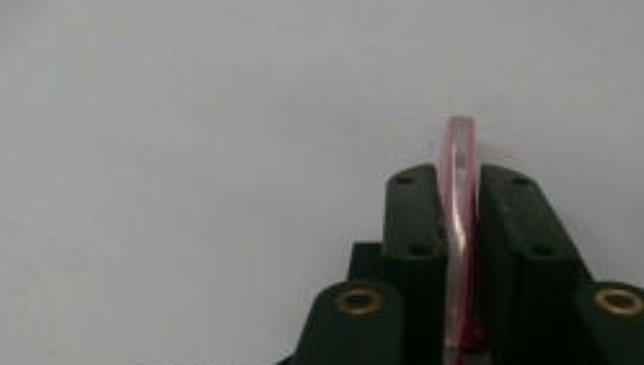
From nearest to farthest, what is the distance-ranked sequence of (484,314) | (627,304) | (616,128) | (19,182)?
1. (627,304)
2. (484,314)
3. (616,128)
4. (19,182)

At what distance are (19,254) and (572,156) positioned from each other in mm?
127

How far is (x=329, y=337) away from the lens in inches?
2.54

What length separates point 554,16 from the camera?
5.52 inches

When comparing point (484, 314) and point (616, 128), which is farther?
point (616, 128)

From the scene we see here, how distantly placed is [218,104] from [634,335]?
113 millimetres

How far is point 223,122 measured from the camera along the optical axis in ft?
0.472

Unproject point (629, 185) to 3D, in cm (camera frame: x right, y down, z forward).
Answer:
(6.8, 0.0, 11.5)

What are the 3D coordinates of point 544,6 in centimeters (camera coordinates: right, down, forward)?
(5.9, -4.7, 14.3)

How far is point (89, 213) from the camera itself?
13.9 centimetres

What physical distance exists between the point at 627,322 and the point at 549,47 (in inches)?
3.66

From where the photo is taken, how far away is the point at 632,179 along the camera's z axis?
0.115 metres

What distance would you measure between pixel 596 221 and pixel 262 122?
81 millimetres

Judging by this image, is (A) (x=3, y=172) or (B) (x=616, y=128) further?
(A) (x=3, y=172)

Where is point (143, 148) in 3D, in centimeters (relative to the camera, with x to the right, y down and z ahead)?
(-4.2, -0.8, 14.5)

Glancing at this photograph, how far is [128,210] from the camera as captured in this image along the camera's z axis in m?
0.137

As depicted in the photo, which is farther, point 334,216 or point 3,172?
point 3,172

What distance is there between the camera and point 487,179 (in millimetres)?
94

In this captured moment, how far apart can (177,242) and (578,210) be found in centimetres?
8.8

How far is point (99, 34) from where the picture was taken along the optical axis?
16.6 centimetres

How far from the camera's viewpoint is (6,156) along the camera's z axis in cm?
15.1

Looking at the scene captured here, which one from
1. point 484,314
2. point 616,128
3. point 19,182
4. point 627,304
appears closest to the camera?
point 627,304
